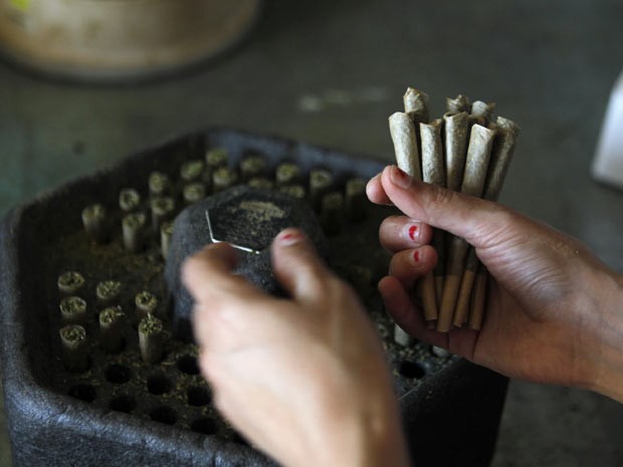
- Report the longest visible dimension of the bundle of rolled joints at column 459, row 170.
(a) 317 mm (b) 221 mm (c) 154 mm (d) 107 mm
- (d)
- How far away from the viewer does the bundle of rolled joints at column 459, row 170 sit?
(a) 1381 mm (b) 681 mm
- (b)
